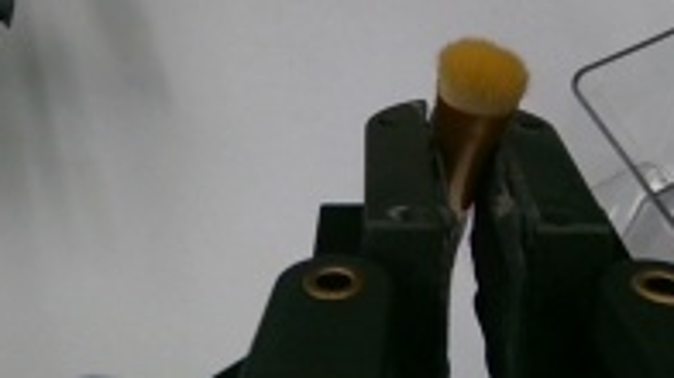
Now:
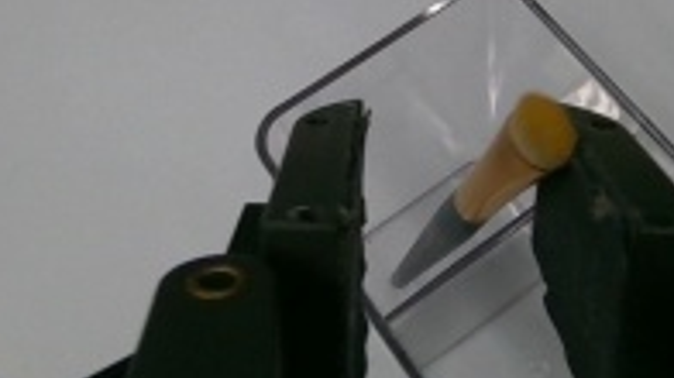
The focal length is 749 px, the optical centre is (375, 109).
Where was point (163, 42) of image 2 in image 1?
[414, 47]
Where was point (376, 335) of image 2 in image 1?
hidden
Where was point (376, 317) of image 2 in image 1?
hidden
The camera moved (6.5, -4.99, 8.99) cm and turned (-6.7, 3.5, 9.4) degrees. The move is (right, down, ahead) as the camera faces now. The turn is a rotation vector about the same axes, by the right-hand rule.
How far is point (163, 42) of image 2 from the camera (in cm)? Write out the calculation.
In image 1: (414, 47)
Lens distortion: small
Without the rotation = (414, 47) rotated by (6.7, -3.5, -9.4) degrees = (351, -44)
Shift in x = 351 − 163 = 188 px
Pixels from centre = 351 − 375 = -24 px
Depth = (focal length × move right − pixels from centre × move ahead) ÷ shift = (749 × 6.5 − (-24) × 8.99) ÷ 188 = (4868.5 − (-215.76)) ÷ 188 = 5084.26 ÷ 188 = 27.0 cm
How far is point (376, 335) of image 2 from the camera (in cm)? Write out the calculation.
In image 1: hidden, so can't triangulate
Depth ≈ 22.0 cm
